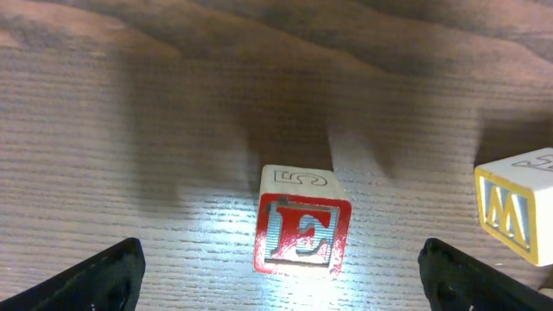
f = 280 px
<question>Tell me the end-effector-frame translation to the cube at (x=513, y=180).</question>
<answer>8.5 centimetres to the right, 2.0 centimetres up, 1.5 centimetres forward</answer>
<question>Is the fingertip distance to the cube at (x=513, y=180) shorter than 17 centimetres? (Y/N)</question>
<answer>Y</answer>
